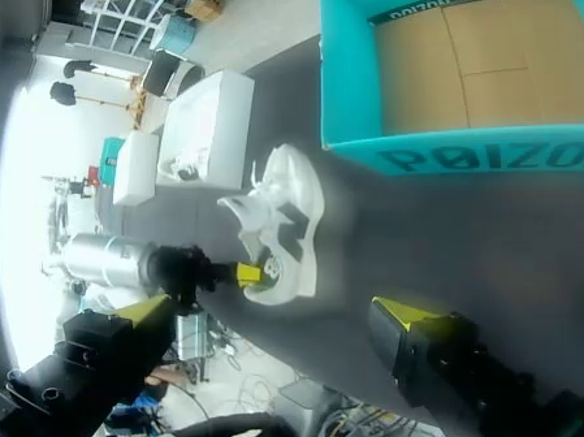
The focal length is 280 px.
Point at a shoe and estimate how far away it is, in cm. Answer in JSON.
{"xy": [278, 215], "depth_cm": 44.9}
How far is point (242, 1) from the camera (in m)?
2.392
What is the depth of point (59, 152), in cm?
326.1
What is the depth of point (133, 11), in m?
2.979
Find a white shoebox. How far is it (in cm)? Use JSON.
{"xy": [195, 130], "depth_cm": 73.8}
